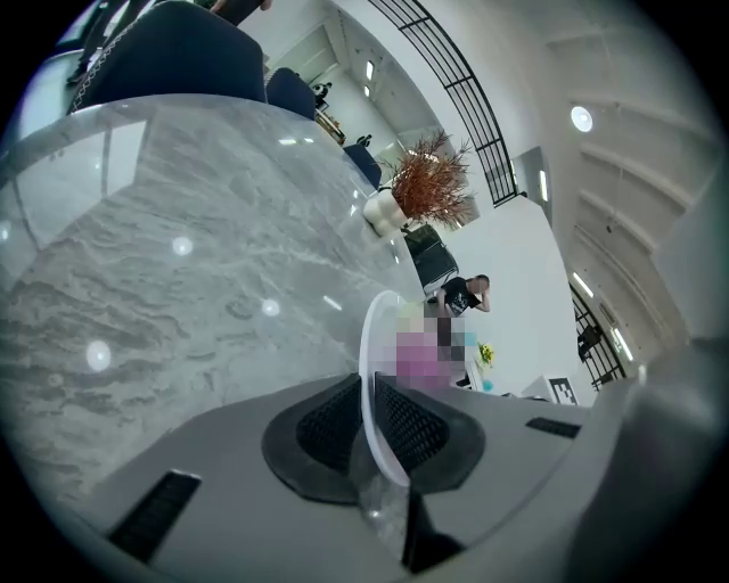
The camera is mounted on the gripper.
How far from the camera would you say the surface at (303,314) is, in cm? 12.7 centimetres
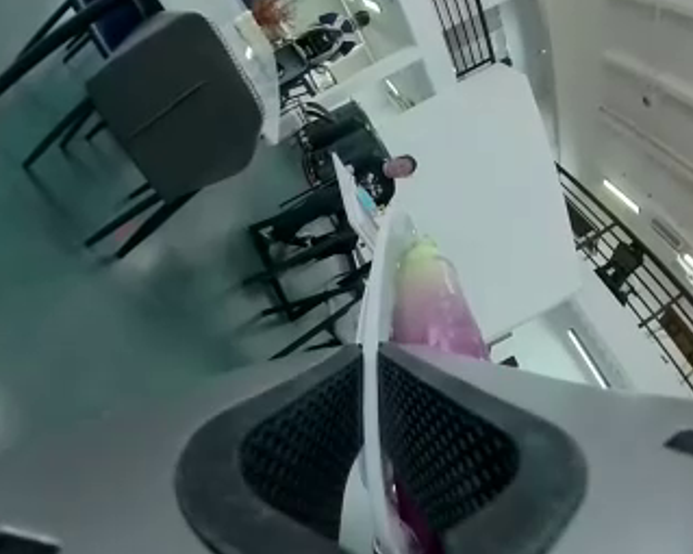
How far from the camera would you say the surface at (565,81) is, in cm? 525.7 centimetres
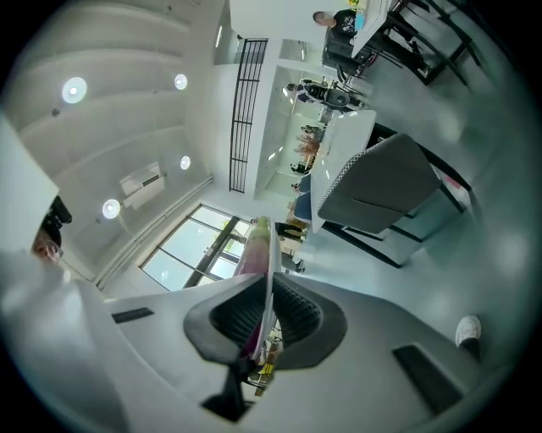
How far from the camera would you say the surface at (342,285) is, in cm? 133.5 centimetres
